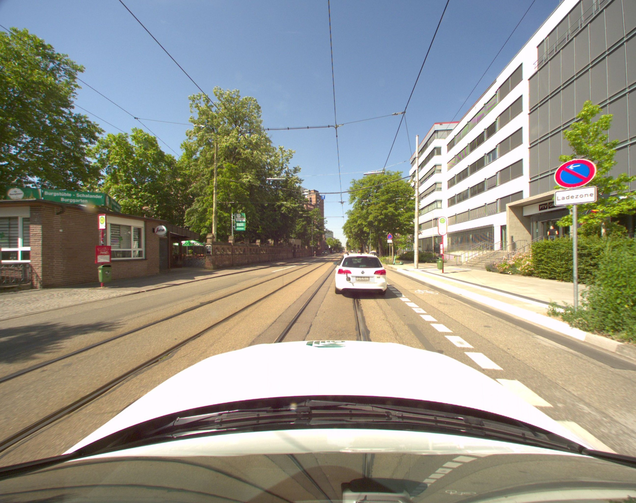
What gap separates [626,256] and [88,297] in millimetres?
18225

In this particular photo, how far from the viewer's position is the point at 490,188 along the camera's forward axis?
28.9m

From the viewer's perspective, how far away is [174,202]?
46530 mm

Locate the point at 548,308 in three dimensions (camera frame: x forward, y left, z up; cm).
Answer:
(517, -490, -124)

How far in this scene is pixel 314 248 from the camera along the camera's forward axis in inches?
3107

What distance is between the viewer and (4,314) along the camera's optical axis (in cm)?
602

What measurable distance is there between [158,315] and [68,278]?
26.9 ft

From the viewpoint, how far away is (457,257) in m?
28.4

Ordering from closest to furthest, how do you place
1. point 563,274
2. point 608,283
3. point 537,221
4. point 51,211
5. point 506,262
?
point 608,283, point 563,274, point 51,211, point 506,262, point 537,221

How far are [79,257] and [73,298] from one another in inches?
146

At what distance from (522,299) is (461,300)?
1532 millimetres

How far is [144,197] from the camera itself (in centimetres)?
3671

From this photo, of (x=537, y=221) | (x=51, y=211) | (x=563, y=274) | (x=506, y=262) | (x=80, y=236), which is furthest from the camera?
(x=537, y=221)

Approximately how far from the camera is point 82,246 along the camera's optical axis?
10783 millimetres

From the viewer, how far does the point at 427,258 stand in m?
28.7

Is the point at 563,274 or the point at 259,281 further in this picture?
the point at 259,281

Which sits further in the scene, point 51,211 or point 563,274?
point 51,211

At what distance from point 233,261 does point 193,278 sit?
9.08m

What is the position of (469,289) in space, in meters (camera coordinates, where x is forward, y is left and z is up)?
(8.99, -5.55, -1.46)

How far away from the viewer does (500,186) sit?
88.0 ft

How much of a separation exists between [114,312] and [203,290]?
3.41 metres

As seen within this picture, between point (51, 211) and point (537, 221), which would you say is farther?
point (537, 221)

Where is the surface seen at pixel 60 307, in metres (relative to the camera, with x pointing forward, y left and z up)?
(6.85, 7.53, -1.63)
